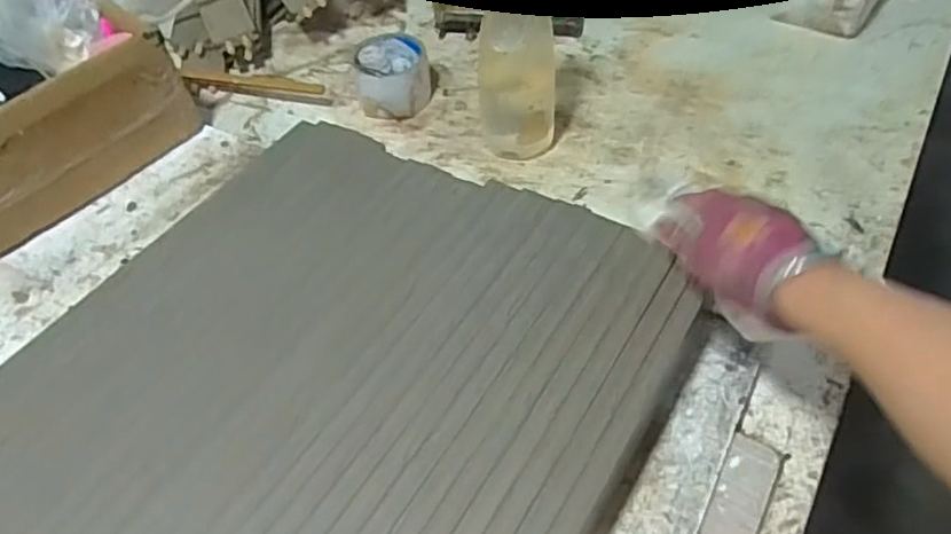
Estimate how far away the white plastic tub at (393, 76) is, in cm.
77.5
